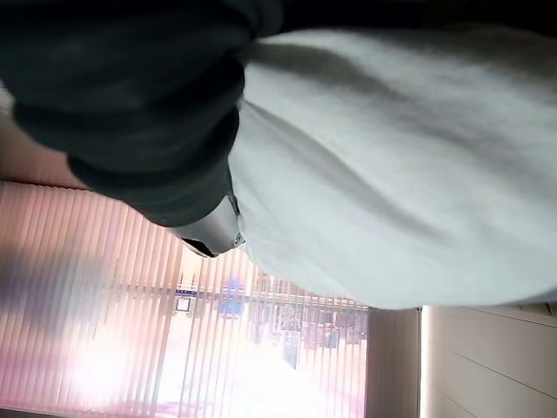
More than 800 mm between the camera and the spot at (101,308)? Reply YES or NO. YES
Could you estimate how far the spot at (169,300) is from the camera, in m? 1.588 m
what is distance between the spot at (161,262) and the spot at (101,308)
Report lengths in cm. 41.0 cm
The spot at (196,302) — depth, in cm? 160.0 cm
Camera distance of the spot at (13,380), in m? 1.466 m
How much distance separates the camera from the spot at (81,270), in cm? 155.7 cm
